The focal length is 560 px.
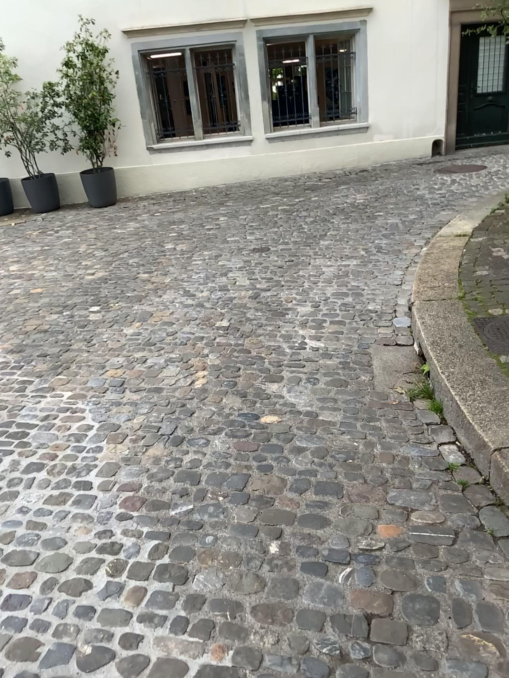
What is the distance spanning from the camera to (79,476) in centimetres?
251

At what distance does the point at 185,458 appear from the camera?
2.57 m

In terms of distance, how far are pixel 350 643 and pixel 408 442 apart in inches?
44.0

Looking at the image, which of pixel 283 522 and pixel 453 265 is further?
pixel 453 265

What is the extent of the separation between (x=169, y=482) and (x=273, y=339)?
58.4 inches

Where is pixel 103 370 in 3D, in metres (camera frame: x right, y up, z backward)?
(-0.93, -0.24, -3.49)

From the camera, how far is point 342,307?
402 centimetres

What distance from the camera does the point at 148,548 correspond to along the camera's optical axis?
2.06 meters

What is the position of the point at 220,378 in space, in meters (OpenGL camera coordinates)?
(-0.19, -0.27, -3.25)

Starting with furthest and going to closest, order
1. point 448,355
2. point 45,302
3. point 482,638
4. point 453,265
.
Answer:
1. point 45,302
2. point 453,265
3. point 448,355
4. point 482,638

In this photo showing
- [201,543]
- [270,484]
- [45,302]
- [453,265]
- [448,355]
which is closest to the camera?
[201,543]

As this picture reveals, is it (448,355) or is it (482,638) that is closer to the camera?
(482,638)

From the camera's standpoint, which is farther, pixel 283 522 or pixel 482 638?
pixel 283 522

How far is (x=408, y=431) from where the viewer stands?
2652 millimetres

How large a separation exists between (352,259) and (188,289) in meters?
1.44

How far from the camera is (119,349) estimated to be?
3.76 m

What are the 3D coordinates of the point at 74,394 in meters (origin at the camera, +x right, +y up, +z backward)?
(-1.03, -0.36, -3.24)

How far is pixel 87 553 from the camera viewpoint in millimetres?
2066

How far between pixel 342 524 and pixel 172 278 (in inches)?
129

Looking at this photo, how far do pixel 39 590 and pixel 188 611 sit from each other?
55 centimetres

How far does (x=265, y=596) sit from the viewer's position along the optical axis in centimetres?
180

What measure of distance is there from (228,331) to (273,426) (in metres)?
1.20

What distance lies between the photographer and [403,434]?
2.63 meters
